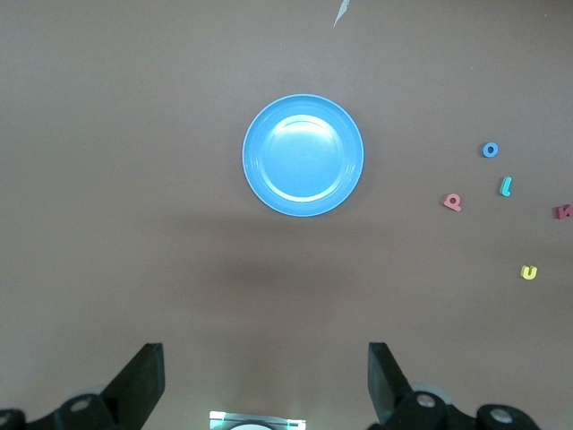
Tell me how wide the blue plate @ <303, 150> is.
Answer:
approx. 0.196 meters
